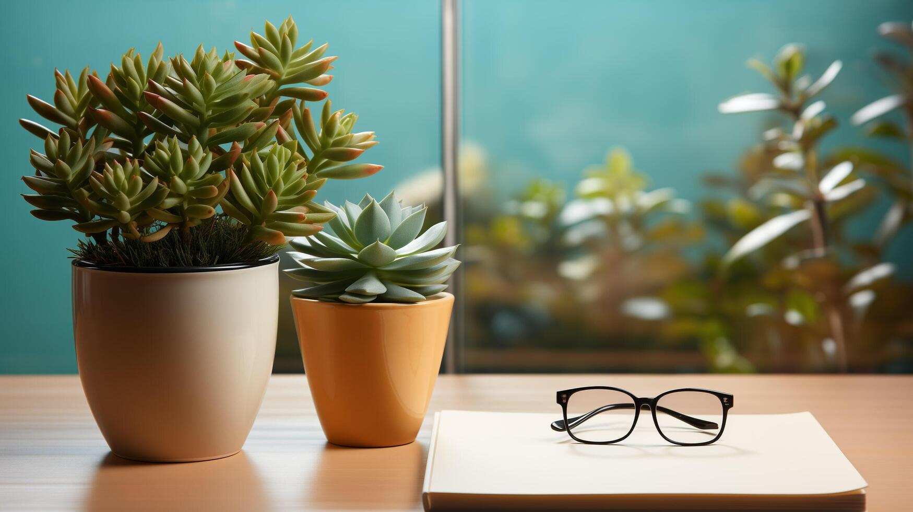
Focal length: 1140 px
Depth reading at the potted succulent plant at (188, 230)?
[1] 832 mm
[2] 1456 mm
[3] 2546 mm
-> [1]
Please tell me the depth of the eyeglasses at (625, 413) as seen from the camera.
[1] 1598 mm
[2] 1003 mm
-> [2]
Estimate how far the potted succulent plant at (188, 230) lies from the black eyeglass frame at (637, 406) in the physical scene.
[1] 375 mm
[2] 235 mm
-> [1]
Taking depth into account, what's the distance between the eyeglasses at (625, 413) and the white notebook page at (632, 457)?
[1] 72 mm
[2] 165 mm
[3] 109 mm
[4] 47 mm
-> [2]
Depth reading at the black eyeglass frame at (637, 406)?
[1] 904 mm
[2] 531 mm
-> [1]
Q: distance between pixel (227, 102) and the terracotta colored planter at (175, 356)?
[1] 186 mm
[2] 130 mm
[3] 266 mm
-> [1]
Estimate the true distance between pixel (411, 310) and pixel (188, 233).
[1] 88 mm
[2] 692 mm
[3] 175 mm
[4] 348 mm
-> [3]
